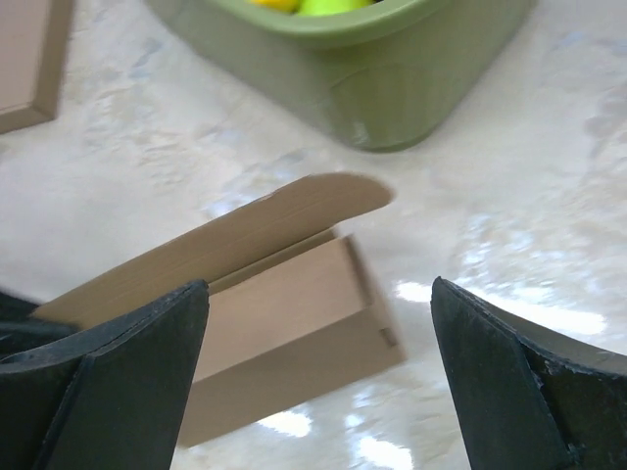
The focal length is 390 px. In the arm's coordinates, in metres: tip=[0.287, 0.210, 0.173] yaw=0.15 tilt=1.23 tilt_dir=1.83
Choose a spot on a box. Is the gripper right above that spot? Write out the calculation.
Box: pixel (301, 327)
Going straight down, the gripper lands at: (352, 311)
Gap right in the picture ≈ -0.028 m
Gap up in the picture ≈ -0.008 m
Picture right, in the arm's axes = (cos(yaw), sin(yaw)) = (cos(0.15), sin(0.15)) = (0.989, 0.149)
Picture up, in the arm's axes = (-sin(yaw), cos(yaw)) = (-0.149, 0.989)
Move = gap right × picture right + gap up × picture up = -0.028 × (0.989, 0.149) + (-0.008) × (-0.149, 0.989) = (-0.027, -0.012) m
Goal = tip + move = (0.287, 0.210) + (-0.027, -0.012) = (0.260, 0.198) m
Length of the move = √((-0.027)² + (-0.012)²) = 0.030 m
Lined up (within 0.02 m)? 0.030 ≥ 0.02, so no
